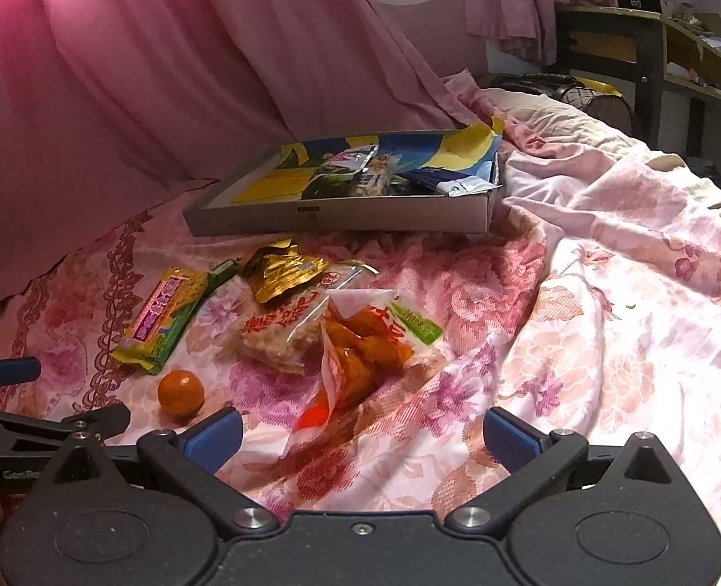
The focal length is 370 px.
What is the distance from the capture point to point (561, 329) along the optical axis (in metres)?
0.234

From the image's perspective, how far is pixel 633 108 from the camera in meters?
0.601

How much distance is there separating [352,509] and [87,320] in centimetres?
35.6

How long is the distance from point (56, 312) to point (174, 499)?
0.465 m

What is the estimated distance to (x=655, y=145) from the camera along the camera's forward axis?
23.90 inches

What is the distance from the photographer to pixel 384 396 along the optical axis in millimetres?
221

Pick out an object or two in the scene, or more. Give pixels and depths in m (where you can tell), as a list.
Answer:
- orange snack bag (364, 356): 0.224 m
- clear rice-cracker bag (284, 333)
- yellow-green bar packet (164, 318): 0.292 m
- gold foil packet (284, 271): 0.305 m
- dark desk (658, 52)
- grey box (339, 214): 0.350 m

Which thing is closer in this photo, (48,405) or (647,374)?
(647,374)

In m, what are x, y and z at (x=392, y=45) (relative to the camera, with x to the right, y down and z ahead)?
(0.058, -0.462, 0.580)

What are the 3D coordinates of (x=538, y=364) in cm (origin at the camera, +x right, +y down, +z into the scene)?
(11.5, 4.5, 21.7)

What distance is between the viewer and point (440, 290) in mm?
291

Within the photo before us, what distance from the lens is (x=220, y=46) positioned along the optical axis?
1.822ft

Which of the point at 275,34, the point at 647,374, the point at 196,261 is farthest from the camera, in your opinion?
the point at 275,34

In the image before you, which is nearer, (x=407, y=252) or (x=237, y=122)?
(x=407, y=252)

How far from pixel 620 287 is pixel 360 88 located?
0.606m

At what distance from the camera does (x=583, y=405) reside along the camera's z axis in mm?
185

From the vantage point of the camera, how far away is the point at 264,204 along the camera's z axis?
0.374 meters

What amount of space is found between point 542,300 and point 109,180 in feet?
2.401
